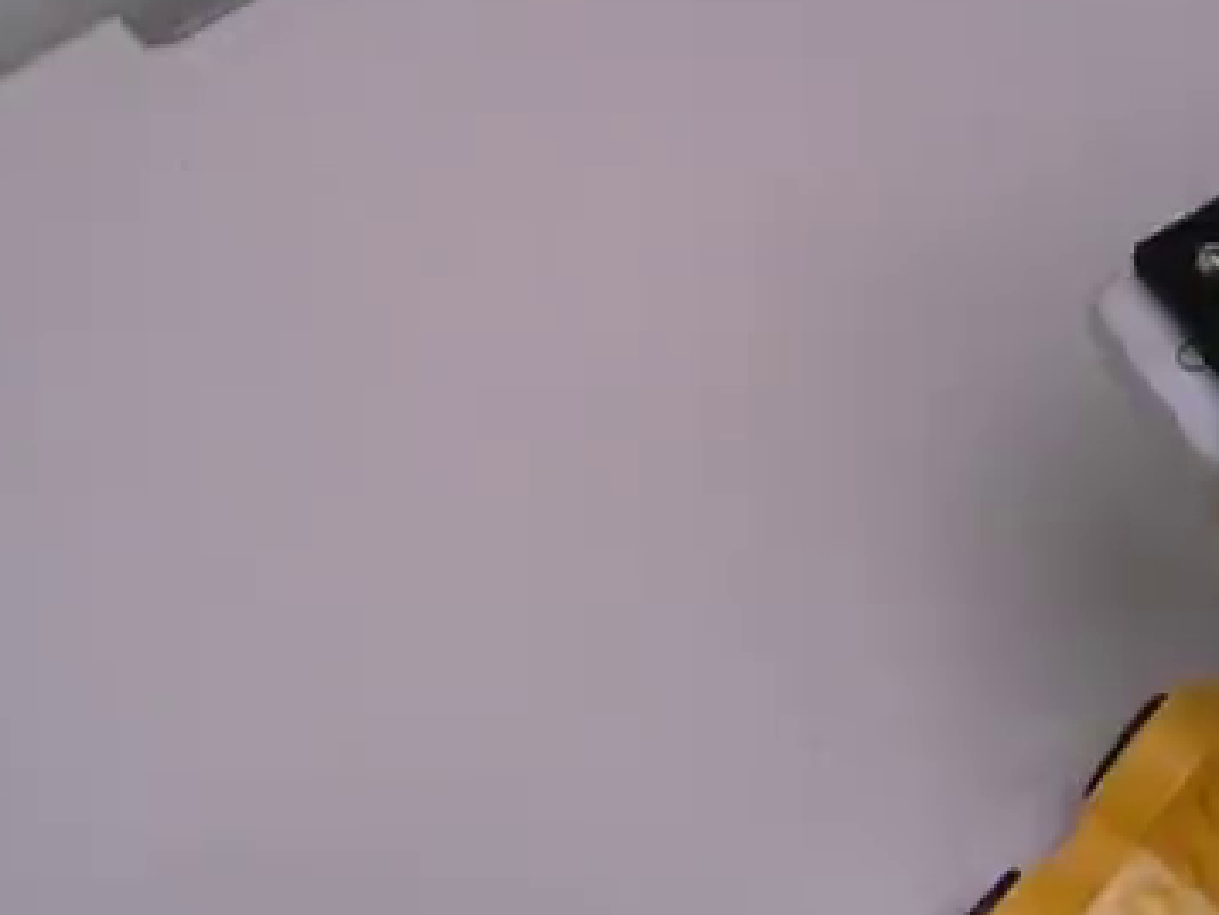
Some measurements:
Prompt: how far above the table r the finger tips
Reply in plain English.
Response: The fingertips are 188 mm off the table.

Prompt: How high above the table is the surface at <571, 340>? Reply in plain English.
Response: The surface at <571, 340> is 0 mm above the table.

